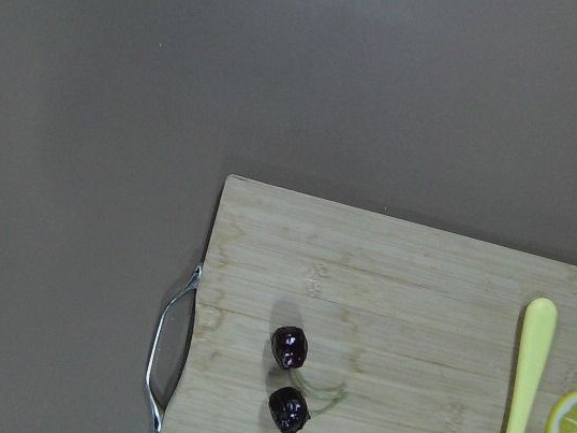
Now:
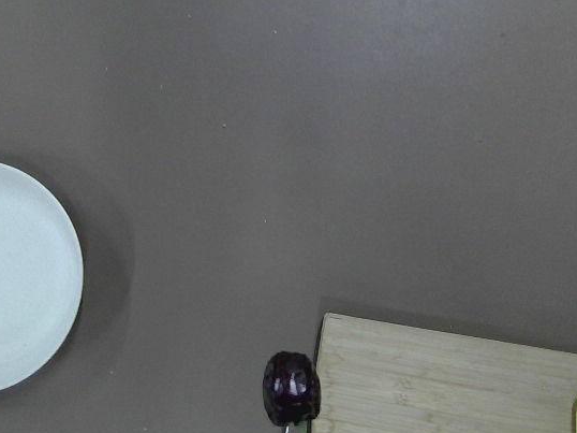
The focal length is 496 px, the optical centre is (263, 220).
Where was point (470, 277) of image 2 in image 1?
[417, 147]
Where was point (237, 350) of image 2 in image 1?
[106, 214]
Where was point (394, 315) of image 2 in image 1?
[316, 186]
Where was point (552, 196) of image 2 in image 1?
[531, 55]
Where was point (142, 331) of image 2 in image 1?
out of view
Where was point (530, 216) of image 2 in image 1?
[500, 77]
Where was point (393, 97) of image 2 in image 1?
out of view
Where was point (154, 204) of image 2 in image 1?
[5, 2]
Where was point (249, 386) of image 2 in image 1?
[118, 261]
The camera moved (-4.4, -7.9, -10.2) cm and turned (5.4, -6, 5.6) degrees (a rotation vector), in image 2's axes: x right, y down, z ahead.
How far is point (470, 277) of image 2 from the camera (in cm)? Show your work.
Same point in image 1: (417, 147)
Lens distortion: small
Corrected for the turn = (417, 147) rotated by (-5.4, 6, -5.6) degrees = (468, 175)
Shift in y = 175 - 277 = -102 px
Pixels from centre = 175 - 220 = -45 px
Depth = (focal length * move down - pixels from centre * move ahead) / shift = (496 * (-7.9) - (-45) * (-10.2)) / (-102) = (-3918.4 - 459) / (-102) = -4377.4 / (-102) = 42.9 cm
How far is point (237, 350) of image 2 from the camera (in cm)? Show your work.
Same point in image 1: (106, 214)
Lens distortion: small
Corrected for the turn = (106, 214) rotated by (-5.4, 6, -5.6) degrees = (163, 273)
Shift in y = 273 - 350 = -77 px
Pixels from centre = 273 - 220 = 53 px
Depth = (focal length * move down - pixels from centre * move ahead) / shift = (496 * (-7.9) - 53 * (-10.2)) / (-77) = (-3918.4 - (-540.6)) / (-77) = -3377.8 / (-77) = 43.9 cm
